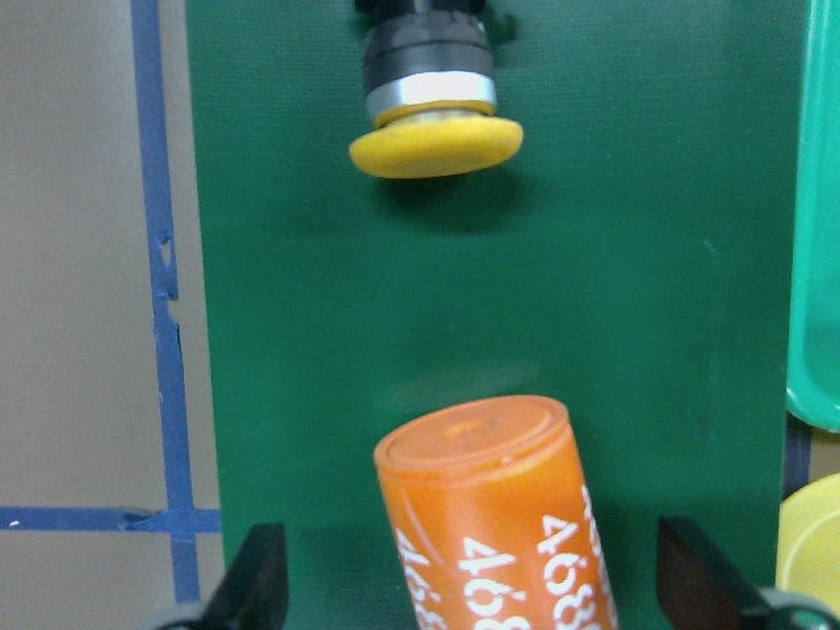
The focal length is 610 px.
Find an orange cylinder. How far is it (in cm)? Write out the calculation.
Pixel: (486, 495)
Edge pixels: (397, 551), (590, 504)
Size in pixels = sqrt((590 - 397)^2 + (551 - 504)^2) = 199 px
Real size: about 4.3 cm
Distance = focal length * real size / size in pixels = 610 * 4.3 / 199 = 13.2 cm
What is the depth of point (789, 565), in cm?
20.6
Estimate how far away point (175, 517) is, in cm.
24.0
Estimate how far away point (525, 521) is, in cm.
12.3
